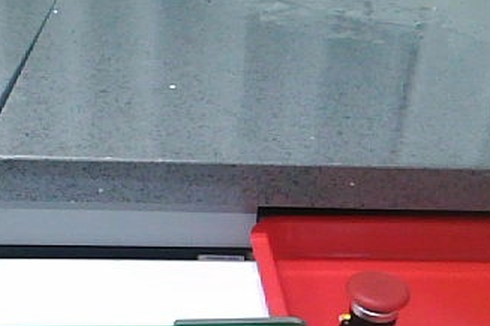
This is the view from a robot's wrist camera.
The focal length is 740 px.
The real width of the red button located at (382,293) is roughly 0.037m.
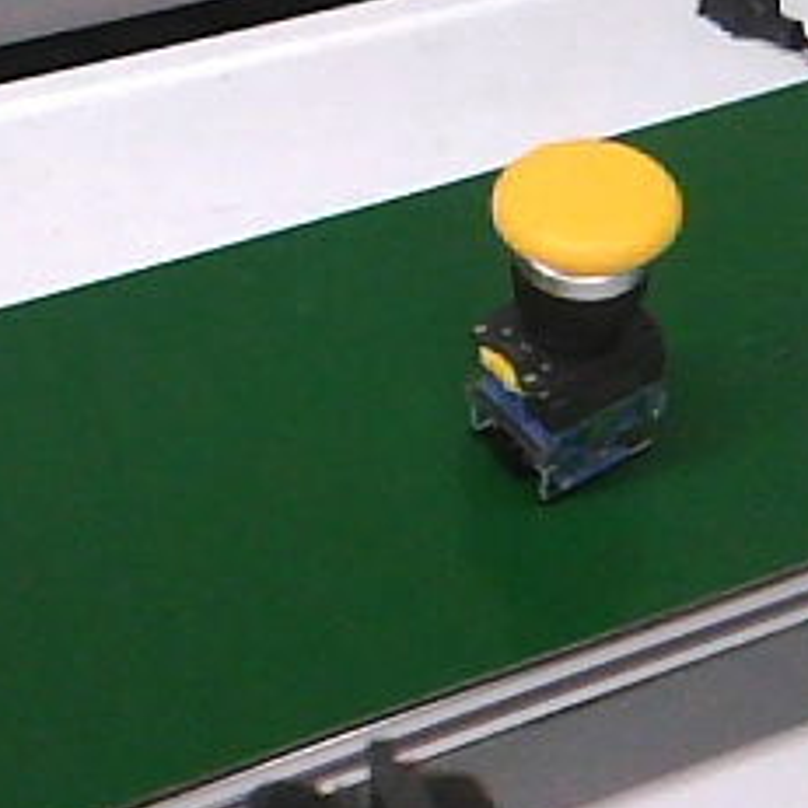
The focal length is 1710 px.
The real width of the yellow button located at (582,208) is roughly 0.036m.
